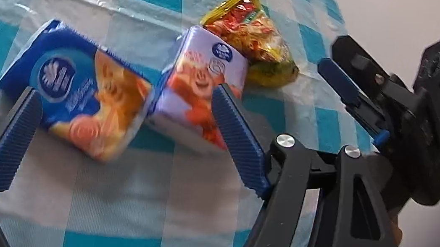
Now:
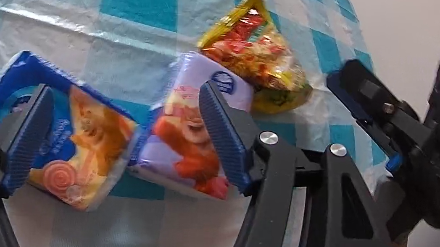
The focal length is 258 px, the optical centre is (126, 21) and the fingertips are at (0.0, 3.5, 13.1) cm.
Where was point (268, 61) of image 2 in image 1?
[259, 38]
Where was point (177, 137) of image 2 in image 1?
[187, 91]
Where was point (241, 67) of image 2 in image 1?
[237, 42]
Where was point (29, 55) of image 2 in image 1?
[59, 23]
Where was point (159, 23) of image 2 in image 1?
[167, 4]
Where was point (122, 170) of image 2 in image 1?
[139, 125]
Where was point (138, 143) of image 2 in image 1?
[153, 100]
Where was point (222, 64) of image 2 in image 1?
[222, 38]
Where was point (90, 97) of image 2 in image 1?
[112, 60]
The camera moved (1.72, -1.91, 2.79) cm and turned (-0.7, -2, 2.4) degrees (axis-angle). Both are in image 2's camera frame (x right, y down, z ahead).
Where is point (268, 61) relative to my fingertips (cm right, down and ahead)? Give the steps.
In image 1: (259, 38)
Lens distortion: too large to triangulate
Depth by eye ≈ 14.7 cm
Right of the camera ≈ 9.1 cm
Down from the camera ≈ 2.6 cm
Offset = (right, down, depth) − fingertips = (9.1, 2.6, 14.7) − (0.0, 3.5, 13.1) = (9.1, -0.9, 1.6) cm
Would the fingertips close on that exact spot? no
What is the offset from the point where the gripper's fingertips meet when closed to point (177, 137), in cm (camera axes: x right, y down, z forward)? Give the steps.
In image 1: (187, 91)
Lens distortion: too large to triangulate
Depth by eye ≈ 11.4 cm
Right of the camera ≈ 2.4 cm
Down from the camera ≈ 5.6 cm
Offset = (right, down, depth) − fingertips = (2.4, 5.6, 11.4) − (0.0, 3.5, 13.1) = (2.4, 2.1, -1.7) cm
Would the fingertips close on that exact spot? maybe
